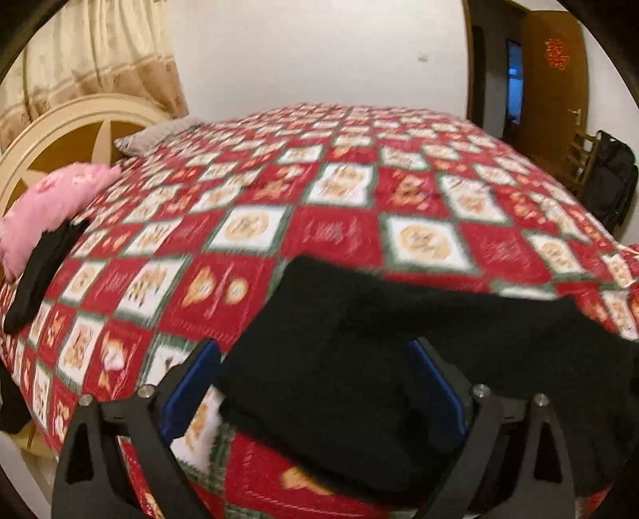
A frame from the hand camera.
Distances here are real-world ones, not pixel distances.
The distance from the point at (202, 111) to the point at (483, 100) is 151.3 in.
The distance from the point at (159, 325) to the point at (234, 270) is 3.3 in.
The distance from the point at (229, 147) to the point at (190, 260) is 20.6 in.
The range from the camera to the point at (271, 317) is 5.9 in.
In this photo, of the point at (229, 147) and the point at (202, 111), the more distant one is the point at (202, 111).
Of the point at (159, 325) and the point at (483, 100), the one with the larger depth is the point at (483, 100).
